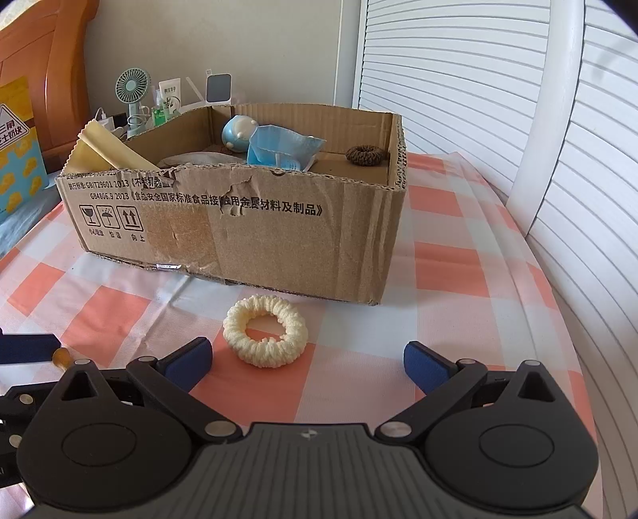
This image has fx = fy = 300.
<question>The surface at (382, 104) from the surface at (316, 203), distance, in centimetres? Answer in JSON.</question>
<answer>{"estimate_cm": 71.5}</answer>
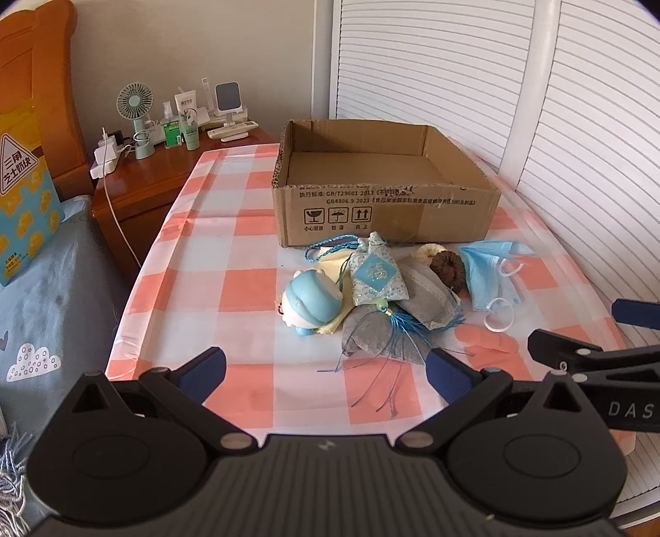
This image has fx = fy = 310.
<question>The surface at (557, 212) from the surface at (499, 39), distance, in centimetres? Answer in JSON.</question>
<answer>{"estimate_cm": 35.9}</answer>
